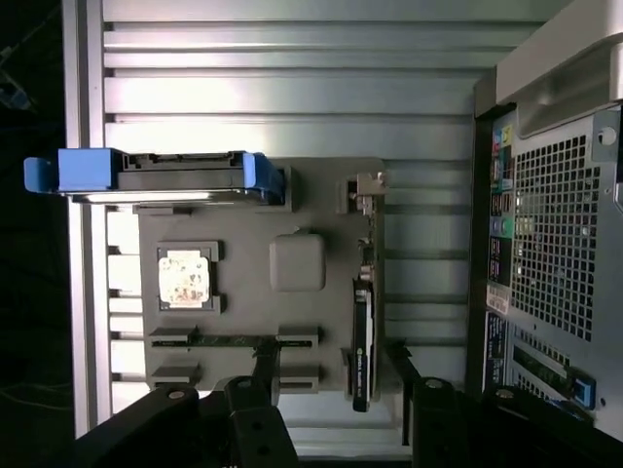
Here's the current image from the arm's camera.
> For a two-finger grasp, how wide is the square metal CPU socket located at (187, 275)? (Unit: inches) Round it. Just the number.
2
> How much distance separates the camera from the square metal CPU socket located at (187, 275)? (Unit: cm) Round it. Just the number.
33
